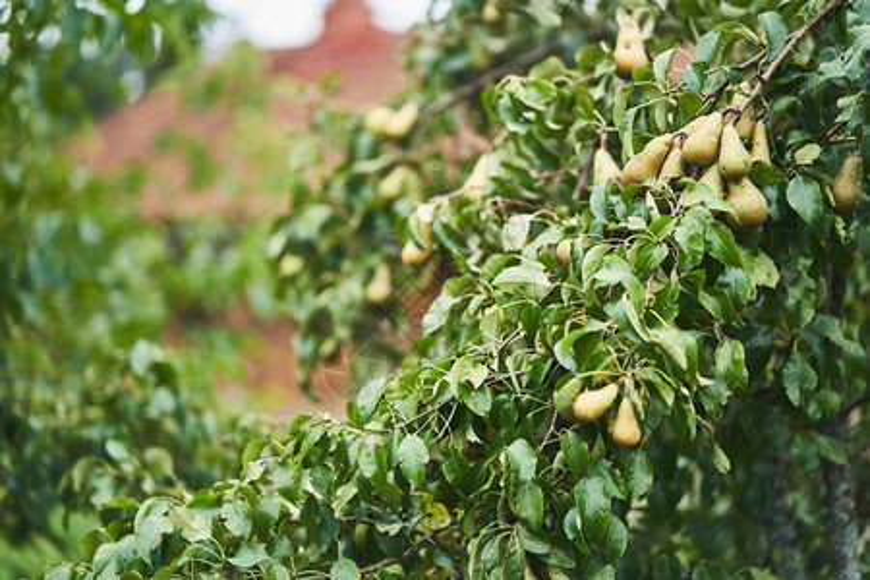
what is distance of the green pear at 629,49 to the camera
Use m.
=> Somewhere near 2.32 m.
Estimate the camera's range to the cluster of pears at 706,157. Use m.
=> Its depth is about 2.00 m.
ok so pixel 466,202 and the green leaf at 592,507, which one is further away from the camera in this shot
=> My answer is pixel 466,202.
